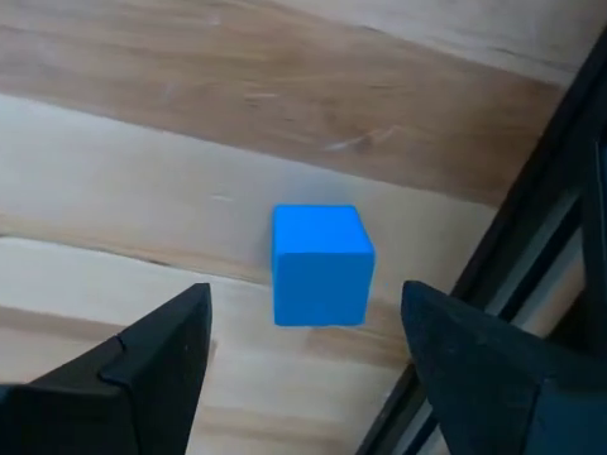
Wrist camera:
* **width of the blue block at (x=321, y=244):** 1.2 inches
